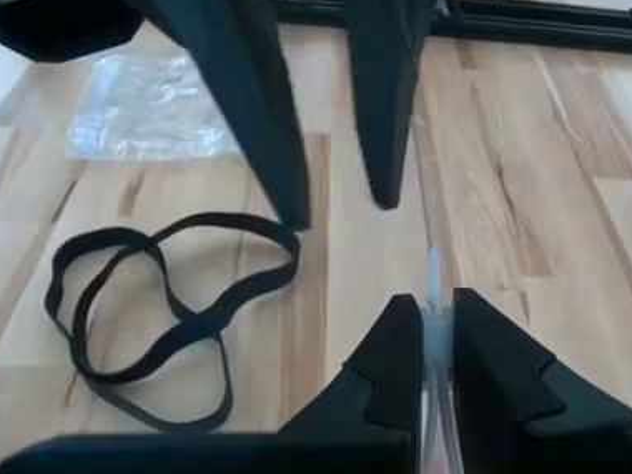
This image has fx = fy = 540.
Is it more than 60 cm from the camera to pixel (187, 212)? no
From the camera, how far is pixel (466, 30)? about 57.9 cm
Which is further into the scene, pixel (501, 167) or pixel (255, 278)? pixel (501, 167)
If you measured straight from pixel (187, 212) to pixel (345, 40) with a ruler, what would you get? about 28.5 cm
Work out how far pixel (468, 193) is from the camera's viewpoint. about 41.0 cm
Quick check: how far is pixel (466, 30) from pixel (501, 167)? about 22.4 cm
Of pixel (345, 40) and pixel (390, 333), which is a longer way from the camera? pixel (345, 40)
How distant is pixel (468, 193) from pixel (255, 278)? about 18.1 cm
